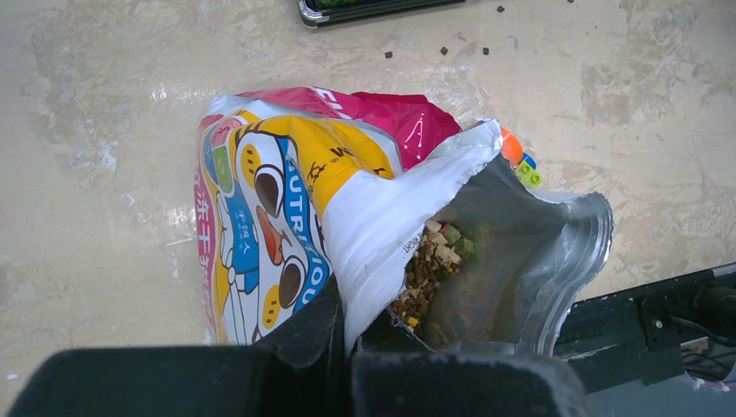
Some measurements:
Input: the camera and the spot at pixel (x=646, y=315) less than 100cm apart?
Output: yes
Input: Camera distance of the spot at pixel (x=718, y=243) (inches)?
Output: ~20.3in
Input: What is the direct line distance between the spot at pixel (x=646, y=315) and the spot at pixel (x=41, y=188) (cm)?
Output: ~70.5cm
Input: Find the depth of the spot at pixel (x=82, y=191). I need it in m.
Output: ~0.367m
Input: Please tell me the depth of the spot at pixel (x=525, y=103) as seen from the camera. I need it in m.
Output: ~0.462m
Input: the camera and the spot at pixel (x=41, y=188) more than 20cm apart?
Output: yes
